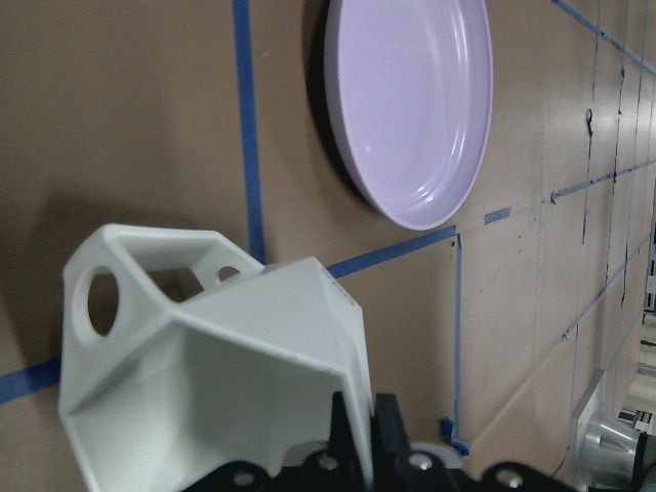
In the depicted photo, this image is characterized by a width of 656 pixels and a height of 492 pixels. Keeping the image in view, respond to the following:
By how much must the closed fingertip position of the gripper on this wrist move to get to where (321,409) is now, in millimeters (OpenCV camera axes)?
(-16, -1, 6)

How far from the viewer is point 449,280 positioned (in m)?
0.423

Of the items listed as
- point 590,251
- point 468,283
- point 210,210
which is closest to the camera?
point 210,210

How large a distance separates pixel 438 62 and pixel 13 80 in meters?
0.288

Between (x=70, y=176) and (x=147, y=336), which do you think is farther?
(x=70, y=176)

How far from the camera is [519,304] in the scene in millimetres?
579

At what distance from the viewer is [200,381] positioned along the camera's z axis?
0.175 metres

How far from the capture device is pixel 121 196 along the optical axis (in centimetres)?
18.6

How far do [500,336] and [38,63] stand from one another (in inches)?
19.99

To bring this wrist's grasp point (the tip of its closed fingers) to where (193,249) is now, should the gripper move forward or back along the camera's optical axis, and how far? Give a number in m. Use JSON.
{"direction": "forward", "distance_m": 0.036}

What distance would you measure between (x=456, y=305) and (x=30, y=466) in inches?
13.87

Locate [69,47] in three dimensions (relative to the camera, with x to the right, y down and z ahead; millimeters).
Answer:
(-93, -70, 166)

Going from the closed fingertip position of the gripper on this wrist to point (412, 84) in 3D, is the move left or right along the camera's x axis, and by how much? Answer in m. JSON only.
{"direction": "right", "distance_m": 0.045}

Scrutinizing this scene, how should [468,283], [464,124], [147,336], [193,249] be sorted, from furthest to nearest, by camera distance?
[468,283]
[464,124]
[193,249]
[147,336]

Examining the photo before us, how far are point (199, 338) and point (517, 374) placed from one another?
1.734ft

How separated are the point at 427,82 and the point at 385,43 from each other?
60 mm

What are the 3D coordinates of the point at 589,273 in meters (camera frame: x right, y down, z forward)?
(0.479, 0.052, 0.881)

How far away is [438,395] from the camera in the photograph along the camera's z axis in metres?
0.428

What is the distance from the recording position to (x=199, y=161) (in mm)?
212

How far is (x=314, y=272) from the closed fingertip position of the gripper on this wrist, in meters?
0.056

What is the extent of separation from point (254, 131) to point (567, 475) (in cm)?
95.3

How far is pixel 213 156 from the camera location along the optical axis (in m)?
0.218

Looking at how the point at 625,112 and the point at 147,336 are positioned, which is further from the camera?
the point at 625,112

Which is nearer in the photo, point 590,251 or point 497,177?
point 497,177

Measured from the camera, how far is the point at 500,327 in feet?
1.765

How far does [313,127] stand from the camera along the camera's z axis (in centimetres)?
26.6

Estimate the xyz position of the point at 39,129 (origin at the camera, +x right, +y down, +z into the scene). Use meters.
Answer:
(-0.101, -0.040, 0.162)
